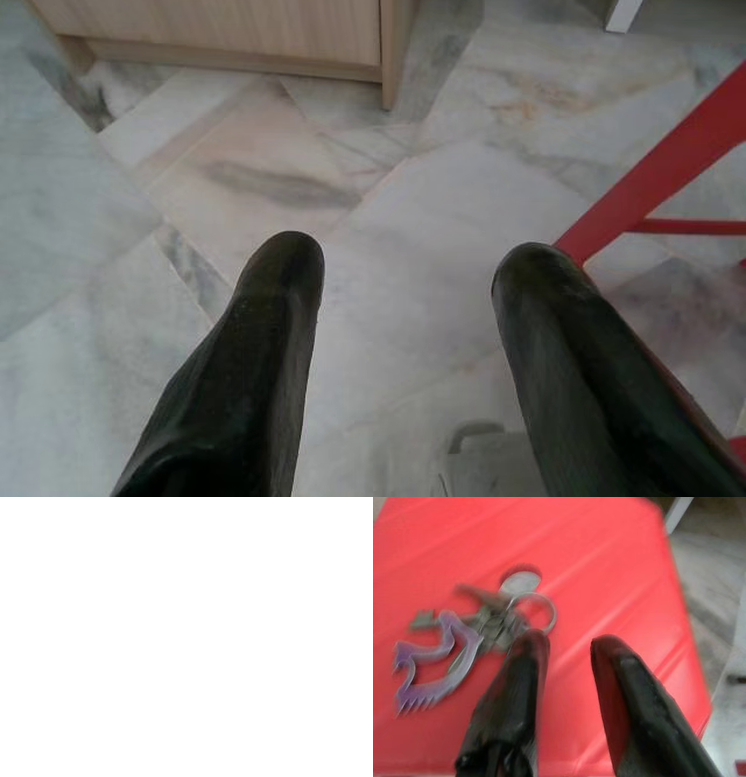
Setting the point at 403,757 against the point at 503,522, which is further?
the point at 503,522

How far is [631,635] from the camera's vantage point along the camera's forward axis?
0.157m

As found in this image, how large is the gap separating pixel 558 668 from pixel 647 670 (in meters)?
0.081

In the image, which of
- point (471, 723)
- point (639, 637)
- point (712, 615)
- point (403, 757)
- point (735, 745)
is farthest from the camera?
point (712, 615)

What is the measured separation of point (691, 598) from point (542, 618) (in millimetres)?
746

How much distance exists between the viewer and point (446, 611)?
156 mm

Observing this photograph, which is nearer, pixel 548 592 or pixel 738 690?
pixel 548 592

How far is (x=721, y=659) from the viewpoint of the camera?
0.644 m

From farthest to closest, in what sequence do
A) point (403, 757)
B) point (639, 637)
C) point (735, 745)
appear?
point (735, 745) > point (639, 637) > point (403, 757)

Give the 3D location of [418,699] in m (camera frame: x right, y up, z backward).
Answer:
(-0.078, -0.037, -0.132)

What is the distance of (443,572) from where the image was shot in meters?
0.171

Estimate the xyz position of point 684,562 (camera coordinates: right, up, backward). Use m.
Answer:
(0.448, 0.251, -0.816)

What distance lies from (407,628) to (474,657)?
0.051 meters

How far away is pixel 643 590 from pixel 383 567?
0.632 feet

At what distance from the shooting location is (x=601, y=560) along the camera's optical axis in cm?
18.4

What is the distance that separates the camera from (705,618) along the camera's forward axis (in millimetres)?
711

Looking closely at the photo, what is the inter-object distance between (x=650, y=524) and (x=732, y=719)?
0.598 m

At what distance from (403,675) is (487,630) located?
54 millimetres

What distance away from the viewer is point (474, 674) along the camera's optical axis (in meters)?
0.140

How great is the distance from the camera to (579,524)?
200mm

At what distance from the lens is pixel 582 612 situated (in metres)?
0.162

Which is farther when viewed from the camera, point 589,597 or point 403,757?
point 589,597

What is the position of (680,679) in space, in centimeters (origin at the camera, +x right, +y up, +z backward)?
(7.8, -2.9, -14.7)
